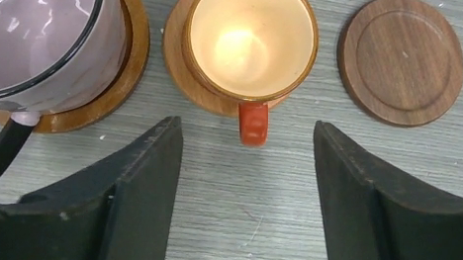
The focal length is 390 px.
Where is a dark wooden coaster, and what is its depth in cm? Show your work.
Position in the image: (401, 55)
Endpoints: (344, 32), (459, 89)
Size in the image = √((459 - 344)² + (89 - 32)²) = 128 px
Actual size ≈ 8.9 cm
Depth = focal length × actual size / size in the image = 390 × 8.9 / 128 = 27.1 cm
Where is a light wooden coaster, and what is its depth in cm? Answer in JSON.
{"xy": [171, 41], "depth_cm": 23.2}
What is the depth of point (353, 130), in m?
0.250
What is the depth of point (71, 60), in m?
0.139
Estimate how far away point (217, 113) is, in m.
0.232
